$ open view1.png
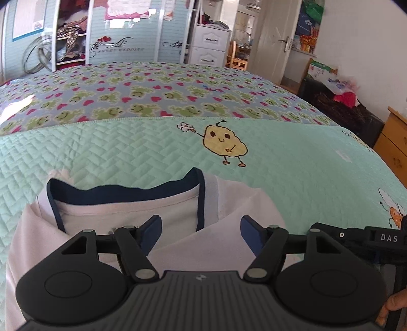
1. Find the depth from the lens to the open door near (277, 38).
About 1655 mm.
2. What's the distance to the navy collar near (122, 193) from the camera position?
About 178 mm.
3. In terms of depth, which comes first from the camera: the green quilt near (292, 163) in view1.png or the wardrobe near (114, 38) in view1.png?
The green quilt.
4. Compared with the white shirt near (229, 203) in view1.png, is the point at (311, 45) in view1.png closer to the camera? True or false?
False.
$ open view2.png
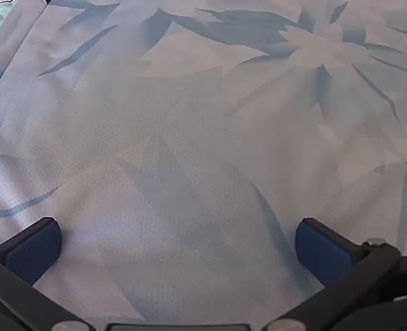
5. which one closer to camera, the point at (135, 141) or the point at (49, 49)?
The point at (135, 141).
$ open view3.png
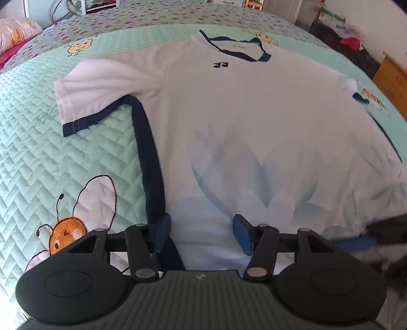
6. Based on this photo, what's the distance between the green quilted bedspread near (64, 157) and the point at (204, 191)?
About 158 mm.
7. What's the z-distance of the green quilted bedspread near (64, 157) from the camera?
About 168 mm.
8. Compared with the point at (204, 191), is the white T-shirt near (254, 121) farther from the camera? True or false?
True.
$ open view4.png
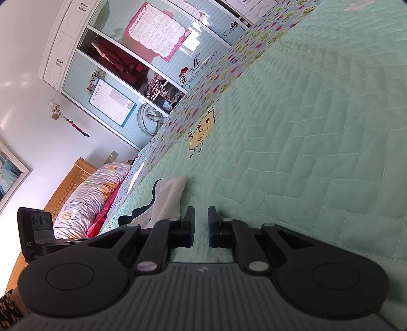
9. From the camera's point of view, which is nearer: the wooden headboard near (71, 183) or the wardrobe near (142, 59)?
The wooden headboard.
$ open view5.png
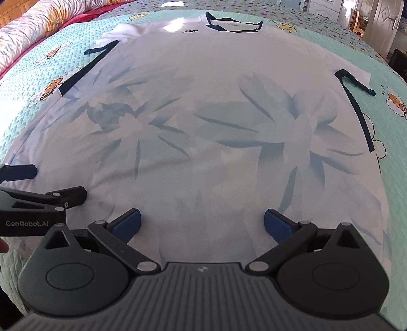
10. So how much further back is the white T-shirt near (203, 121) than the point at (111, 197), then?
About 47 mm.
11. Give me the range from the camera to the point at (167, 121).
About 202 mm.
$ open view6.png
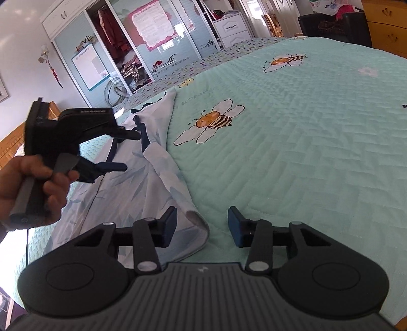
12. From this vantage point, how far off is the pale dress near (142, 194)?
About 232 mm.
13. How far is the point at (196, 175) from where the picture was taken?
About 208 mm.
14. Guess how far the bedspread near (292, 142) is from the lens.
About 176 mm.
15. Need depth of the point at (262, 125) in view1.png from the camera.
About 383 mm.
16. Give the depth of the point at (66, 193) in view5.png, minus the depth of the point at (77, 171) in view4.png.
-1432 mm.
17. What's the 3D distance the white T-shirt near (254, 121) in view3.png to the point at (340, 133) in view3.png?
About 162 mm.
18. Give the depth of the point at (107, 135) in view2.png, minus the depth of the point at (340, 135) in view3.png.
-68 mm.
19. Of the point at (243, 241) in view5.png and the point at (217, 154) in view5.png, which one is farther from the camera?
The point at (217, 154) in view5.png.
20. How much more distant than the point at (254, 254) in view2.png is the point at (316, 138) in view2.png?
About 36 mm.
